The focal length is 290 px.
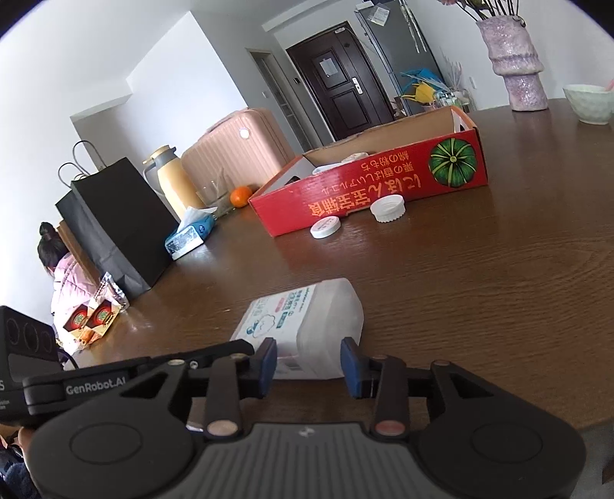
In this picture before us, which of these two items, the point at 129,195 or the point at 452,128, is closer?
the point at 452,128

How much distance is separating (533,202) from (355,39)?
485.3cm

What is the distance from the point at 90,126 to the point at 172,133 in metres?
1.343

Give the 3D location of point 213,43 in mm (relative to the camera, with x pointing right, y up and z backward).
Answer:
(-998, 2471, -2140)

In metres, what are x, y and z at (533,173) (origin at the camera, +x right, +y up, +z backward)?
(0.264, 0.122, -0.240)

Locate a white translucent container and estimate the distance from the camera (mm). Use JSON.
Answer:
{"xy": [303, 322], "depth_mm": 150}

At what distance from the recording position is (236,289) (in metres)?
0.353

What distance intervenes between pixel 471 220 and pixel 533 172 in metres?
0.131

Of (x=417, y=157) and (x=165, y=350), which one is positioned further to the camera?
(x=165, y=350)

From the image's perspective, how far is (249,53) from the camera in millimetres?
2730

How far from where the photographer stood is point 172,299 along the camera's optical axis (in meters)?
0.450

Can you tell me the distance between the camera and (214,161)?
74.4 cm

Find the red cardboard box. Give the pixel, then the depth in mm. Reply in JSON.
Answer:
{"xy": [364, 192], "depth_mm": 332}

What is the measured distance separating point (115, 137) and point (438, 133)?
4324 millimetres

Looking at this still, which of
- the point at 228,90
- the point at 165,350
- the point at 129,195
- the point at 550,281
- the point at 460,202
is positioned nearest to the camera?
the point at 550,281

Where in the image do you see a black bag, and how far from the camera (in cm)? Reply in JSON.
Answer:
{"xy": [115, 230], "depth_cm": 52.9}

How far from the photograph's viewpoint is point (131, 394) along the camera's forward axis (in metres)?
0.068

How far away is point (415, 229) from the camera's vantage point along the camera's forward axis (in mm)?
269

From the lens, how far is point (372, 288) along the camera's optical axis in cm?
23.2

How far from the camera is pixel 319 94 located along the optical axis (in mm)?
4097

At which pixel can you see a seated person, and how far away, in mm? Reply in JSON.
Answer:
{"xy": [65, 277], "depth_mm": 802}
